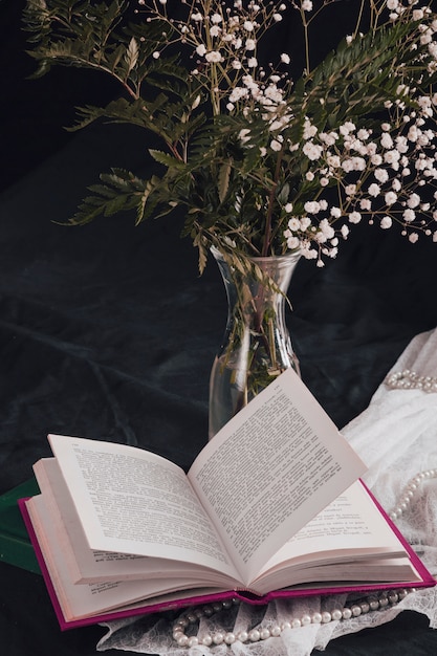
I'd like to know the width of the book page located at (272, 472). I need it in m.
0.130

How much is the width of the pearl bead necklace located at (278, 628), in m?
0.009

